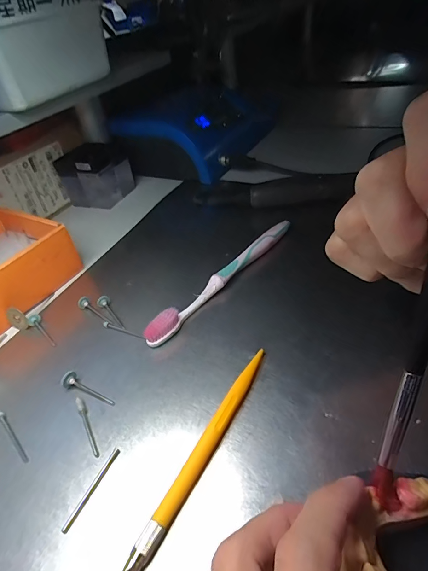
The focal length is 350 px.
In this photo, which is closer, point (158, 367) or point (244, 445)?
point (244, 445)

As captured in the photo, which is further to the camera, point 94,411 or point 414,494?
point 94,411

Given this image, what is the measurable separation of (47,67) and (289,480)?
1.253 ft

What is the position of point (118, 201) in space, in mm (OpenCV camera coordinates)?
(-127, -112, 463)

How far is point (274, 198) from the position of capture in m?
0.379

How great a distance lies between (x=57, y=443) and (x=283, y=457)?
13.3 centimetres

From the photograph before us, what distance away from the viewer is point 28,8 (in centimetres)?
29.2

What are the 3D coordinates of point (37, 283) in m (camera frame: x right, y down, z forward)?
(-0.160, -0.002, 0.314)

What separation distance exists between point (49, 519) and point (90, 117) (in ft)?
1.505

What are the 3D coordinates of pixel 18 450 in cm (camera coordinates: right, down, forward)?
(-11.7, 9.9, 20.8)

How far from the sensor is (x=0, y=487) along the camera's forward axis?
0.194 metres

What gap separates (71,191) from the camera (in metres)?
0.456

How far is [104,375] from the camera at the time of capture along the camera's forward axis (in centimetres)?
24.1

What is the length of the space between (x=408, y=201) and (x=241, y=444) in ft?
0.488

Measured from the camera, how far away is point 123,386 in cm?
23.3

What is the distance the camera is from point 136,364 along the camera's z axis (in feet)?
0.806

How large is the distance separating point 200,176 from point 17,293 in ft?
0.872

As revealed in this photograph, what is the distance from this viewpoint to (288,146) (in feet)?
1.982

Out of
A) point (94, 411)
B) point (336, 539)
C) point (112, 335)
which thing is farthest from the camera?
point (112, 335)

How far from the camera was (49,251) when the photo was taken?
1.031 ft

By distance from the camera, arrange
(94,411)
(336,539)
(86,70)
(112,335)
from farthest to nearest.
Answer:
(86,70) > (112,335) > (94,411) > (336,539)

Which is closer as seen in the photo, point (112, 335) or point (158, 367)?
point (158, 367)

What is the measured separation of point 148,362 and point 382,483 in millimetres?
161
